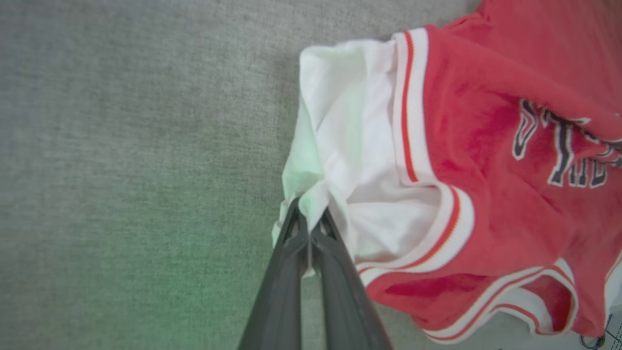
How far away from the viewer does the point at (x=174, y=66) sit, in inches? 3.5 in
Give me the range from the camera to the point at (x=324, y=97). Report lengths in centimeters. 10.5 cm
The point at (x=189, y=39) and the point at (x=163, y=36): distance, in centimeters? 1.0 cm
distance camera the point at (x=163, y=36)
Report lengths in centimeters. 8.8 cm
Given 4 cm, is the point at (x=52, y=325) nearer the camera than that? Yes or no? no
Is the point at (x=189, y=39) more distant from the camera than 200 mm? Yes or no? no
